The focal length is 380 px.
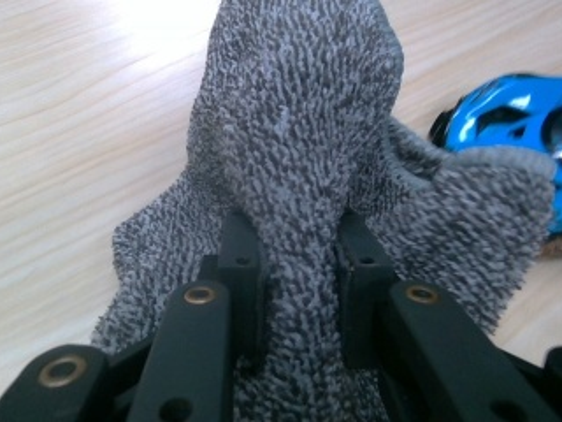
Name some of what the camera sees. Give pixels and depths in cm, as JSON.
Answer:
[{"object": "toy car", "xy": [531, 115], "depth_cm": 14.5}, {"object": "cloth", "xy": [294, 132], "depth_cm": 8.6}]

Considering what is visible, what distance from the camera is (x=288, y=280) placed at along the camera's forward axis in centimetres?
7.9

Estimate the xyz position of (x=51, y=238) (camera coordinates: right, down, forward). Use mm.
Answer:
(-82, 10, 129)

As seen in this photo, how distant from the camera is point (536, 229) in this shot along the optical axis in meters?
0.090

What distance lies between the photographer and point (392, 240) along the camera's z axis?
97mm

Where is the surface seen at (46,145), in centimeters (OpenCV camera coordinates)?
(-9.5, -2.7, 14.7)

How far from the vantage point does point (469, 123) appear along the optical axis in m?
0.147

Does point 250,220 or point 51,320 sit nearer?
point 250,220

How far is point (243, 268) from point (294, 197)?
20 millimetres

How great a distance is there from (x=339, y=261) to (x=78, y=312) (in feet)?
0.296

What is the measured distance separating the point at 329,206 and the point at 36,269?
0.104m

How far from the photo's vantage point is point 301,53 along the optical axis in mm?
88

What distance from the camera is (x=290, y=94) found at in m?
0.087

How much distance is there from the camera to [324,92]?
8.8 cm

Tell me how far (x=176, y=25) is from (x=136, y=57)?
0.095 feet

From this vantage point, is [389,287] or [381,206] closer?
[389,287]

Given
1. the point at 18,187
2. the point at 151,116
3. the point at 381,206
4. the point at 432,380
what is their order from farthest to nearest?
1. the point at 151,116
2. the point at 18,187
3. the point at 381,206
4. the point at 432,380

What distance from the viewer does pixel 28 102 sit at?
0.156 m
